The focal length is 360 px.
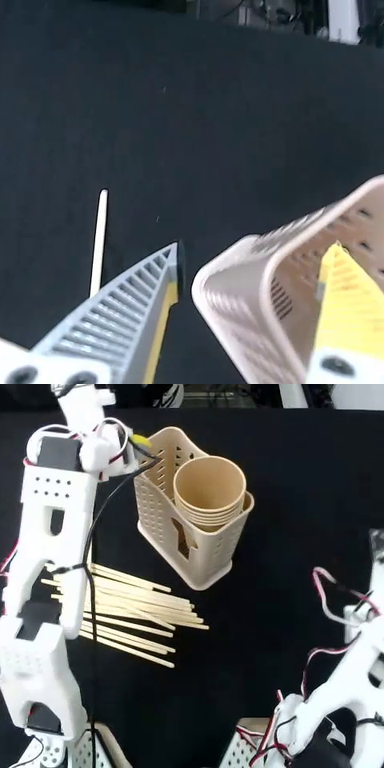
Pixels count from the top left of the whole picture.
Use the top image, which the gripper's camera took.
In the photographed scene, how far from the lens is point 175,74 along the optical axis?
29.6 cm

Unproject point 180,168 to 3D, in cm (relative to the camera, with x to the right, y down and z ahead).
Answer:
(-0.9, -1.8, 28.2)

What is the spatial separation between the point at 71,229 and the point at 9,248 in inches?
1.65

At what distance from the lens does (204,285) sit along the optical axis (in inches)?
10.34

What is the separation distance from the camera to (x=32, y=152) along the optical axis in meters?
0.27

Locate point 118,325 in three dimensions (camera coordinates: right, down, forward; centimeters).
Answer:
(-1.8, 3.3, 9.0)

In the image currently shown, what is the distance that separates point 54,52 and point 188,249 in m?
0.18

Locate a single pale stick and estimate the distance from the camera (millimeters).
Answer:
[99,241], 262 millimeters

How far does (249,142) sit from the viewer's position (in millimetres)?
295

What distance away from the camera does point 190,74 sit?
298 millimetres

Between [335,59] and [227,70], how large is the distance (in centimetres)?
9.9

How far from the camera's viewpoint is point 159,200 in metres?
0.28

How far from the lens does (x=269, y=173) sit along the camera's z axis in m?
0.29

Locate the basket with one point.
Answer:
(232,297)

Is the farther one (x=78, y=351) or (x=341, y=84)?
(x=341, y=84)

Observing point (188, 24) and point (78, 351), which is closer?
point (78, 351)

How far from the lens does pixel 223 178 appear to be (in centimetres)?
28.6

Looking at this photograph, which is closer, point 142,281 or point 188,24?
point 142,281

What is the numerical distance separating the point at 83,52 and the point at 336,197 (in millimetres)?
233
